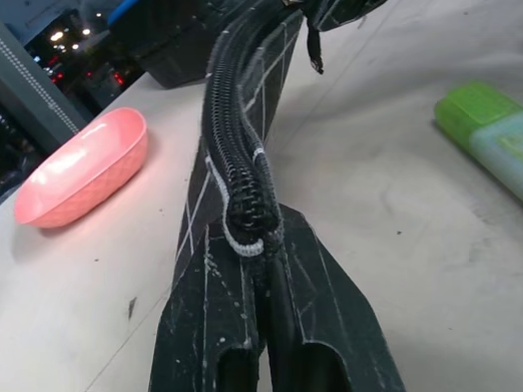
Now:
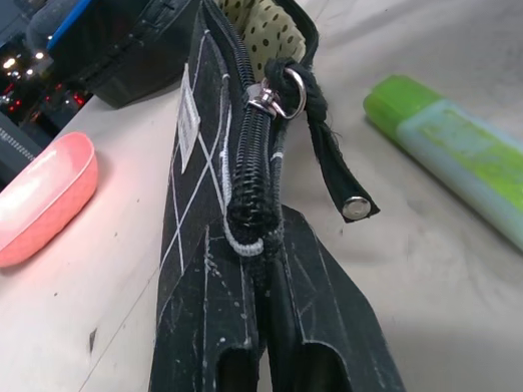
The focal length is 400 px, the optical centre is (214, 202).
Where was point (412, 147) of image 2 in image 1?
[485, 157]
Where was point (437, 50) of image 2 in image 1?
[520, 61]
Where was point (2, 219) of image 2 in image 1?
[48, 182]
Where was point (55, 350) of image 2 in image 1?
[93, 312]
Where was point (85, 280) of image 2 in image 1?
[127, 250]
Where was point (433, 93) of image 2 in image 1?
[514, 105]
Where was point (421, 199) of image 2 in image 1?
[490, 210]
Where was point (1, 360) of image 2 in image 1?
[39, 315]
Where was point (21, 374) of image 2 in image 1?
[58, 331]
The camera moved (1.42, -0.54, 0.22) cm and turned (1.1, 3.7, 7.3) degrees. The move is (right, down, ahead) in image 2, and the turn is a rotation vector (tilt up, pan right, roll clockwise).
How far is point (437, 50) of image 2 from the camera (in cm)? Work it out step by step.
In image 1: (520, 61)
Lens distortion: small
Corrected for the turn = (520, 61) rotated by (-1.1, -3.7, -7.3) degrees = (461, 41)
Shift in x = 461 − 437 = 24 px
Pixels from centre = 461 − 214 = 247 px
Depth = (focal length × move right − pixels from centre × move ahead) / shift = (400 × 1.42 − 247 × 0.22) / 24 = (568 − 54.34) / 24 = 513.66 / 24 = 21.4 cm
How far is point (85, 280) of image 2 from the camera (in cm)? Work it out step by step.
In image 1: (127, 250)
Lens distortion: small
Corrected for the turn = (127, 250) rotated by (-1.1, -3.7, -7.3) degrees = (107, 271)
Shift in x = 107 − 85 = 22 px
Pixels from centre = 107 − 214 = -107 px
Depth = (focal length × move right − pixels from centre × move ahead) / shift = (400 × 1.42 − (-107) × 0.22) / 22 = (568 − (-23.54)) / 22 = 591.54 / 22 = 26.9 cm
